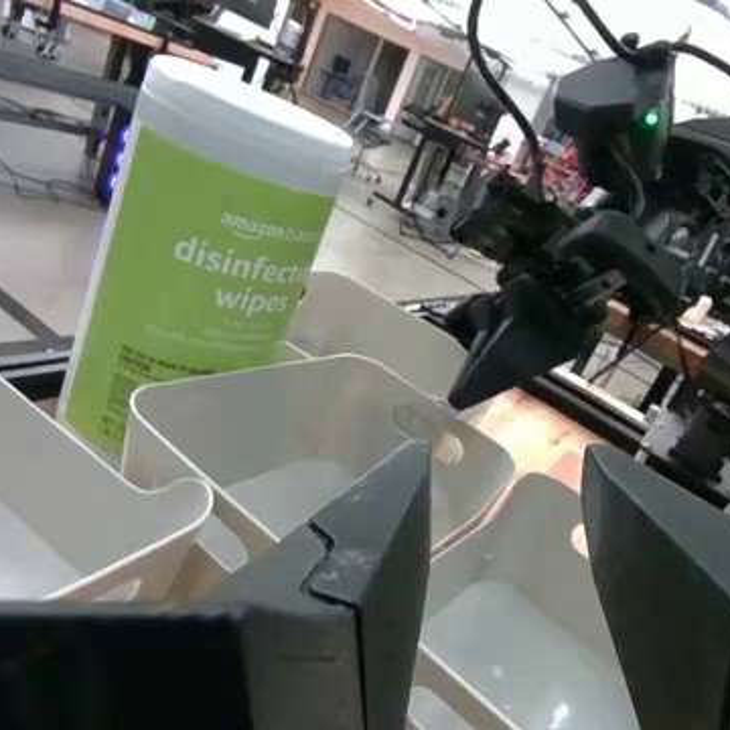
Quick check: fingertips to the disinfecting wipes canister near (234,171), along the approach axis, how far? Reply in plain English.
To be level with the disinfecting wipes canister near (234,171), the gripper must still advance 214 millimeters.
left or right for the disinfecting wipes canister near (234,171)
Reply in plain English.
For alignment with the disinfecting wipes canister near (234,171), the direction of travel is left.
